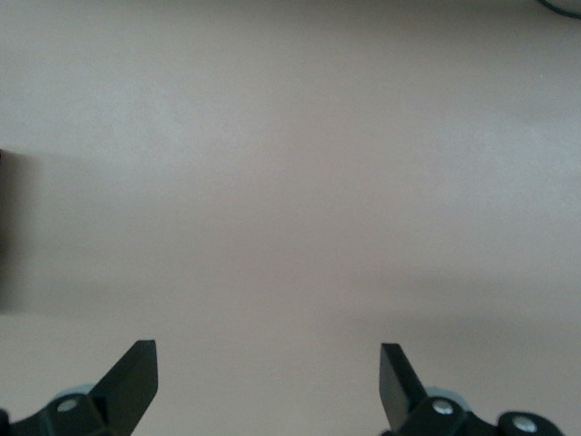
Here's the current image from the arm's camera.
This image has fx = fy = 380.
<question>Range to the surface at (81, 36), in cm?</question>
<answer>Roughly 56.3 cm.</answer>
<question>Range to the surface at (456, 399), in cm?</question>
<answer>Roughly 58.6 cm.</answer>
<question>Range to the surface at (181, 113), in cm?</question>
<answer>Roughly 56.7 cm.</answer>
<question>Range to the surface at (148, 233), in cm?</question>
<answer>Roughly 58.3 cm.</answer>
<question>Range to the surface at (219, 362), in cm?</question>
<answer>Roughly 59.5 cm.</answer>
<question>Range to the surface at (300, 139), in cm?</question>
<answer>Roughly 56.5 cm.</answer>
